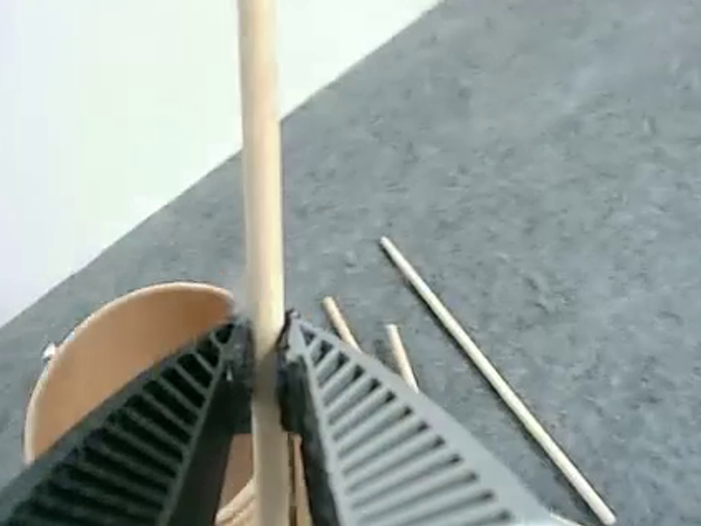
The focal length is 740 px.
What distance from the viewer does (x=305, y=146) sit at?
19.78 inches

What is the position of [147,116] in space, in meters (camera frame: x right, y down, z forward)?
(-0.131, -0.095, 0.472)

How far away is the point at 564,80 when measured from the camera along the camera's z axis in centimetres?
48.5

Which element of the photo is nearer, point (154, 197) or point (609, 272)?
point (609, 272)

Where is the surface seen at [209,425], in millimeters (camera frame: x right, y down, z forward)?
(-20, 23, 108)

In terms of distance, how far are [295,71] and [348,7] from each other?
6.0 cm

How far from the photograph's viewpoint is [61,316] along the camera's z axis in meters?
0.46

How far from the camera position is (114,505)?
0.09 metres

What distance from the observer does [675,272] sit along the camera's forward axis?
38.6cm

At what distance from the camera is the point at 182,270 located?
1.513 ft

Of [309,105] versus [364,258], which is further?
[309,105]

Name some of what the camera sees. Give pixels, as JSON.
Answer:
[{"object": "held chopstick", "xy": [255, 73]}, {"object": "paper cup", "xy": [113, 353]}]

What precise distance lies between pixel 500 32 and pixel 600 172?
150 mm

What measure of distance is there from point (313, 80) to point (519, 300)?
0.799 ft

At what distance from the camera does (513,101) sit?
0.48 metres

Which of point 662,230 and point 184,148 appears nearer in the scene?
point 662,230

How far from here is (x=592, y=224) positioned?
16.26 inches

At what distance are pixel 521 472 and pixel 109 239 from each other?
30.5cm
